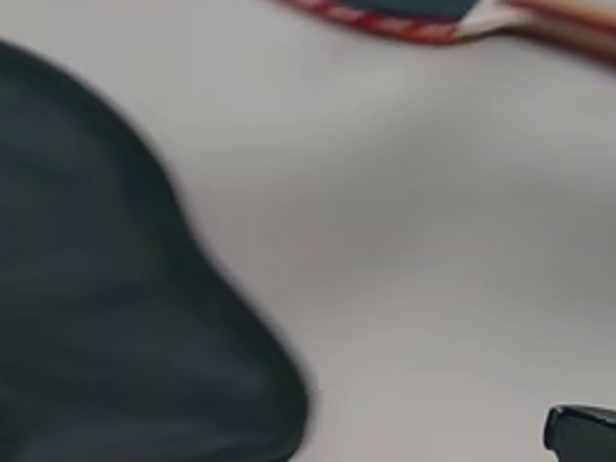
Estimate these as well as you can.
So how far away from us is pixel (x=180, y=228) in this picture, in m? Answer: ~0.338 m.
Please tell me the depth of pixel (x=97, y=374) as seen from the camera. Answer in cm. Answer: ~27.5 cm.
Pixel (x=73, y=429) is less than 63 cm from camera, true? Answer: Yes.
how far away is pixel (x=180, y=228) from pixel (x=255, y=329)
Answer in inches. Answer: ~2.1 in.
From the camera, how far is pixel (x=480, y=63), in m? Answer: ~0.509 m.
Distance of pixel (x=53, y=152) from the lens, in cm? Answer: ~35.7 cm.
